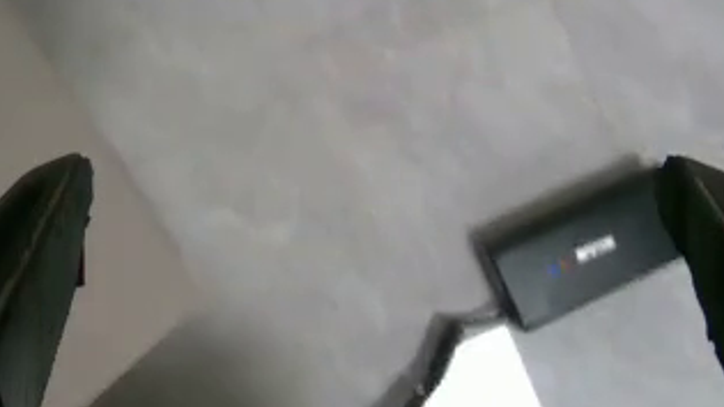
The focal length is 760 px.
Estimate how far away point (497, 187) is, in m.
0.788
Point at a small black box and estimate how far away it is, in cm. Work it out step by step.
Location: (564, 254)
Opposite edges: (564, 204), (603, 292)
Apparent size = √((603 - 564)² + (292 - 204)²) = 96 px
Physical size ≈ 9.7 cm
Distance = focal length · physical size / apparent size = 760 · 9.7 / 96 = 76.8 cm
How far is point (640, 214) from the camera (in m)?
0.757
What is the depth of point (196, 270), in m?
0.767
